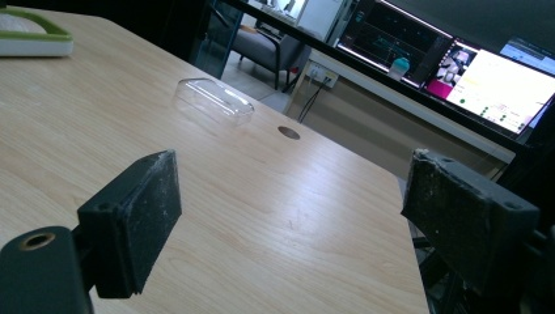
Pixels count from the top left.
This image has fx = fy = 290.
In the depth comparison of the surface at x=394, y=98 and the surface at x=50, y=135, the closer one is the surface at x=50, y=135.
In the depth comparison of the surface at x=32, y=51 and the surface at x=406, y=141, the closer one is the surface at x=32, y=51.
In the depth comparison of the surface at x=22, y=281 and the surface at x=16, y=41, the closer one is the surface at x=22, y=281.
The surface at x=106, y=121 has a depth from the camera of 0.35 metres.
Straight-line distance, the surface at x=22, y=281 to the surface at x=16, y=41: 0.48 metres.
